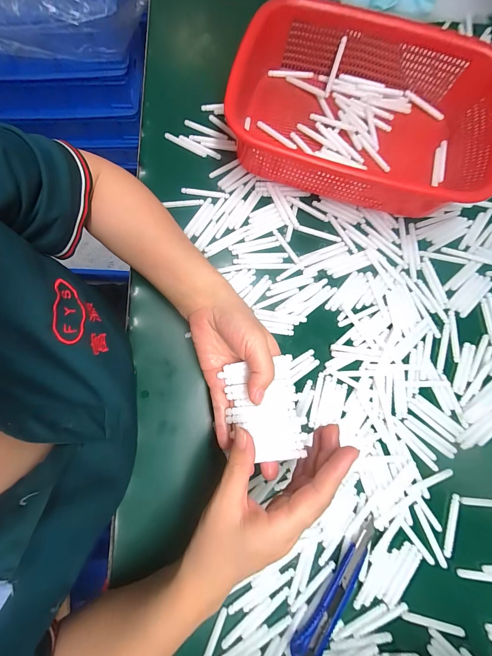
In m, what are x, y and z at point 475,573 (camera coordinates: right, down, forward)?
(0.222, 0.239, 0.341)

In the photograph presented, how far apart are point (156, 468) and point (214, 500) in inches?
4.30

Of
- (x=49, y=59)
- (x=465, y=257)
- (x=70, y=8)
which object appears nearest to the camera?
(x=465, y=257)

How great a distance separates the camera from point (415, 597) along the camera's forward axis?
12.98 inches

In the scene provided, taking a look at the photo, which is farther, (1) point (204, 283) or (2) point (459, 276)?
(2) point (459, 276)

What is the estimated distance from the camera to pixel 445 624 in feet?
1.09

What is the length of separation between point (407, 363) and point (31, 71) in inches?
34.78

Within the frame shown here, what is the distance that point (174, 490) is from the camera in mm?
308

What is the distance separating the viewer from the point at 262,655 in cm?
30.1

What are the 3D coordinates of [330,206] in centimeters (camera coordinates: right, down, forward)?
(10.0, -15.4, 36.3)

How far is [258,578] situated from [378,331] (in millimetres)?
281

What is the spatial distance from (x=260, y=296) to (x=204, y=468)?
194 millimetres

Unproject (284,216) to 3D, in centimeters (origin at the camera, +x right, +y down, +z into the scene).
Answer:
(4.3, -13.9, 35.1)

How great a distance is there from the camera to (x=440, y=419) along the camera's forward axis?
0.35m

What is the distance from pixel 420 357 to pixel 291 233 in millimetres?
201

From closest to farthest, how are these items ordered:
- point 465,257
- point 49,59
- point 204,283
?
point 204,283 → point 465,257 → point 49,59

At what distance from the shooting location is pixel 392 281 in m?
0.36

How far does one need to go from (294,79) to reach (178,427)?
45.5cm

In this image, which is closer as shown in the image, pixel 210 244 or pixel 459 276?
pixel 210 244

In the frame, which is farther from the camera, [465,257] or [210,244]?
[465,257]

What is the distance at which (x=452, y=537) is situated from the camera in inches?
13.38

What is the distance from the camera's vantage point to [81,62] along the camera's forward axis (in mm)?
532

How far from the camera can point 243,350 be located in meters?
0.25
